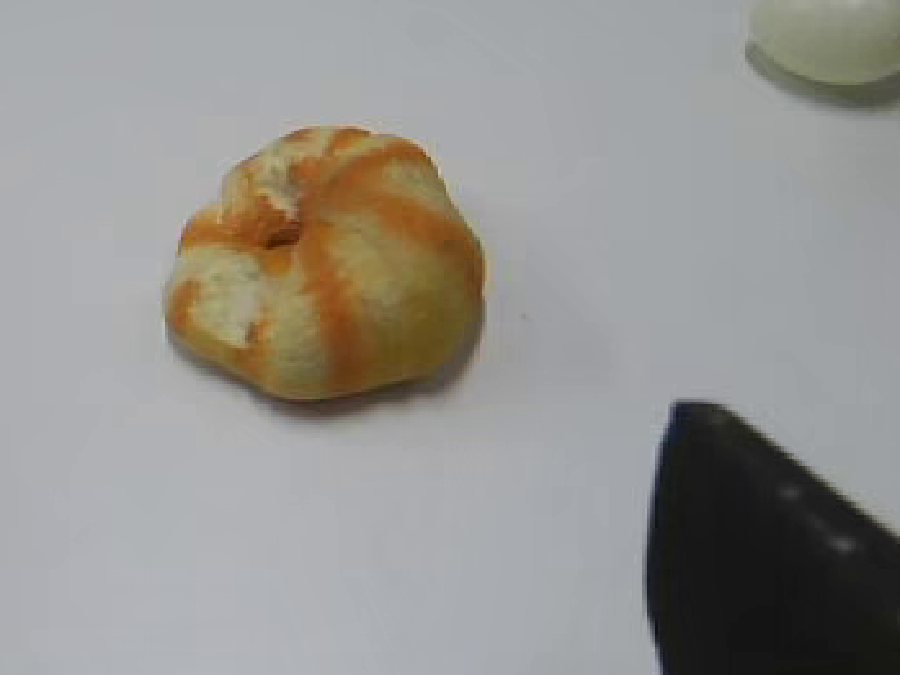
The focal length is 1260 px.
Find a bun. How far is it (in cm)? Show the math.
Location: (326, 264)
Opposite edges: (176, 265), (486, 265)
Size in pixels = 486 - 176 = 310 px
Actual size ≈ 10.3 cm
Distance from the camera = focal length × actual size / size in pixels = 1260 × 10.3 / 310 = 41.9 cm
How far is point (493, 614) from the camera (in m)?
0.366
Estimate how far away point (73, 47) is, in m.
0.540
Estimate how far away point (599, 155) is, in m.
0.490
